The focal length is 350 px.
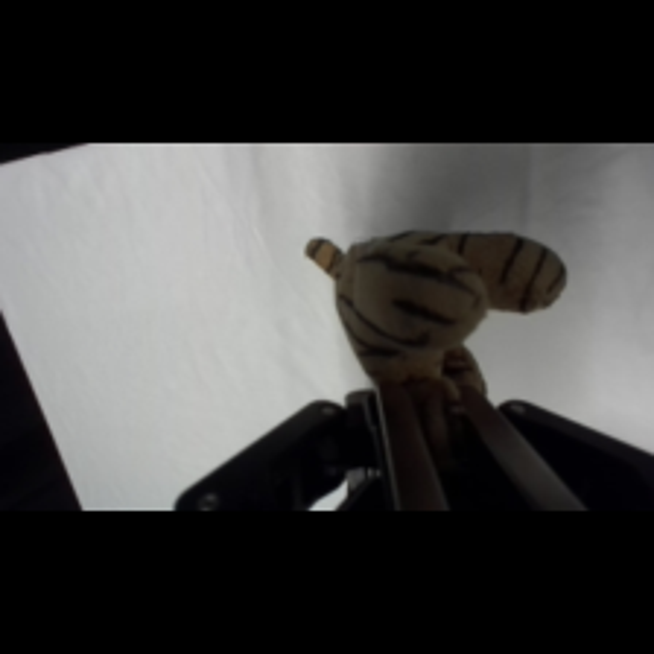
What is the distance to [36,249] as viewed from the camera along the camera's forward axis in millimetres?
356

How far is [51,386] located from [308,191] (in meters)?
0.38

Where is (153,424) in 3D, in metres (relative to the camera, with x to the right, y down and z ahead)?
(-0.194, 0.104, 0.391)

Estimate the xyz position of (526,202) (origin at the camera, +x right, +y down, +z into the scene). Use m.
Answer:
(0.133, -0.087, 0.237)

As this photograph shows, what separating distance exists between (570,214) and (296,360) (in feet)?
0.76

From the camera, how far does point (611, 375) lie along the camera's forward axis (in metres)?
0.26

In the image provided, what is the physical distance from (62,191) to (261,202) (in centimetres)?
19.9

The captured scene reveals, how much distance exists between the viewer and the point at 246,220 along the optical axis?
0.29 m

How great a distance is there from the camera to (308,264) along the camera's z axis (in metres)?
0.29

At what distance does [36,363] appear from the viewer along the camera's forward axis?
0.41 meters

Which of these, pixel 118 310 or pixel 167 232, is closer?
pixel 167 232

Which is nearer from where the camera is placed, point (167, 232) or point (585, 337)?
point (585, 337)

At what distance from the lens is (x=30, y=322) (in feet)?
1.28

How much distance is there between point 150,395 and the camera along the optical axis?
379 mm

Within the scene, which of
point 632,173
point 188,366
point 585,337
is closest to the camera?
point 632,173

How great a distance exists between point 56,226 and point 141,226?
0.320ft

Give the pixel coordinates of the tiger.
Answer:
(424, 313)

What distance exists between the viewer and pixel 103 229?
329mm
